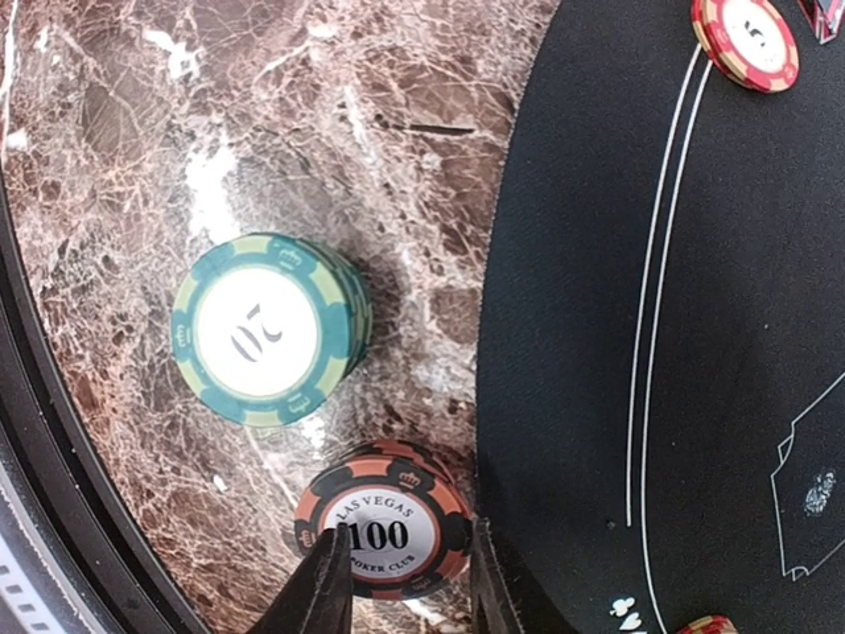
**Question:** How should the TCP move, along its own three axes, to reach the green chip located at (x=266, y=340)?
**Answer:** left by 2.9 centimetres, up by 4.5 centimetres and forward by 1.5 centimetres

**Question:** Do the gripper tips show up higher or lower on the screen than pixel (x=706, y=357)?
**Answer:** lower

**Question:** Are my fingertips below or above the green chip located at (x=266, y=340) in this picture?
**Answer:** below

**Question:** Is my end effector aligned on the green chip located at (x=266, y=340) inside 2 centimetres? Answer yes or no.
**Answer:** no

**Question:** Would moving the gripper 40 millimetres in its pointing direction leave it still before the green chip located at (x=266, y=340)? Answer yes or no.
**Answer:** no

